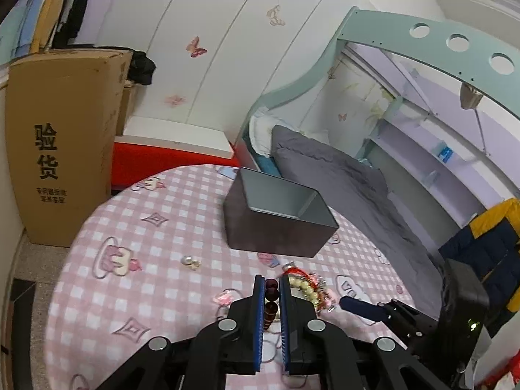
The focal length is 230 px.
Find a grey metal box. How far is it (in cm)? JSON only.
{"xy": [271, 215], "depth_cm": 25.8}
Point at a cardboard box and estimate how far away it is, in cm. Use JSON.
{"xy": [129, 94], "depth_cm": 74.5}
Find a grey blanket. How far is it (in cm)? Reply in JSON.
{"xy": [354, 188], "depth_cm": 132.5}
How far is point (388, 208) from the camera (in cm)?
135.9
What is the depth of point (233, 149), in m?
1.477
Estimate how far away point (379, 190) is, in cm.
160.5
